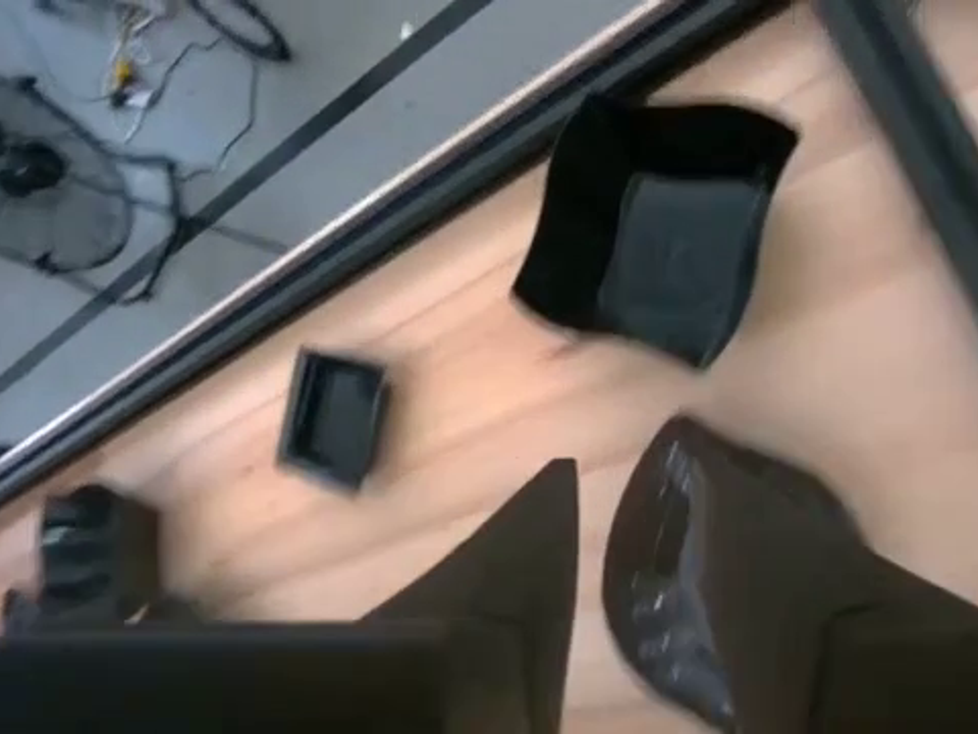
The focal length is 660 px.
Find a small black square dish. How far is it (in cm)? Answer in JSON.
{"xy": [636, 274], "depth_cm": 25.8}
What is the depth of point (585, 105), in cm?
24.2
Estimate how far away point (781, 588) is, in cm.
7.0
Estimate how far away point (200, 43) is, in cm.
199.2
